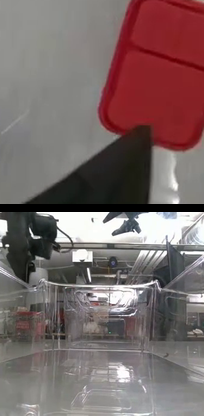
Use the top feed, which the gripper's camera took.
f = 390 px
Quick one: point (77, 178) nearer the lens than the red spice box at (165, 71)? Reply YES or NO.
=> YES.
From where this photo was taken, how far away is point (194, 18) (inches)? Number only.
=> 6
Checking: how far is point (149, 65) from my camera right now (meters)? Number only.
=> 0.17
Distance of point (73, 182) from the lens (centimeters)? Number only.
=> 7
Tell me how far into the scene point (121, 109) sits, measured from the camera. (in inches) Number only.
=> 7
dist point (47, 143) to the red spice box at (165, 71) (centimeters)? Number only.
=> 13
